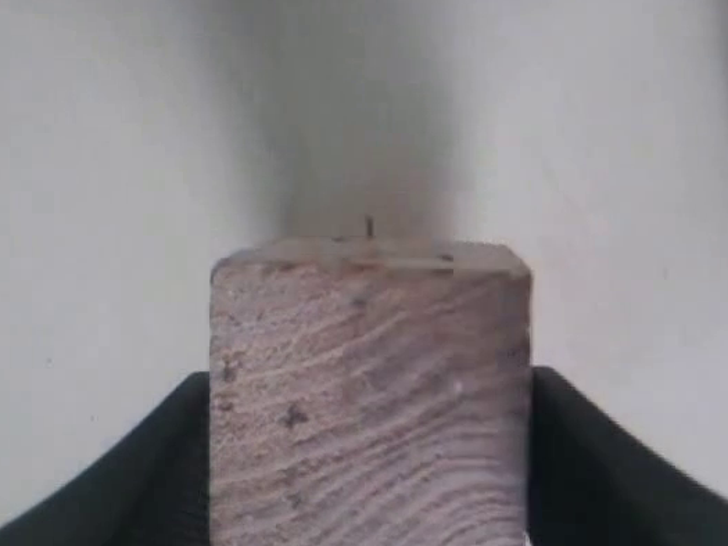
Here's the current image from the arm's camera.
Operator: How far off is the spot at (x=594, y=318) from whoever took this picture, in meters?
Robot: 0.165 meters
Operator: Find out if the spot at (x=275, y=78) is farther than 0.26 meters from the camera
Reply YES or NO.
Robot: NO
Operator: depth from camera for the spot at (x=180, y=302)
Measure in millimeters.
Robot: 179 millimeters
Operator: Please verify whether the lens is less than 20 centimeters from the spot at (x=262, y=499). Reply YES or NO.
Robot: YES
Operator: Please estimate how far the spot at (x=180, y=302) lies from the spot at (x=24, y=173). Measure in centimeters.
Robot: 5.2 centimeters
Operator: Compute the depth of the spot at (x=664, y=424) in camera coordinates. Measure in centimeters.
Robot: 16.9 centimeters
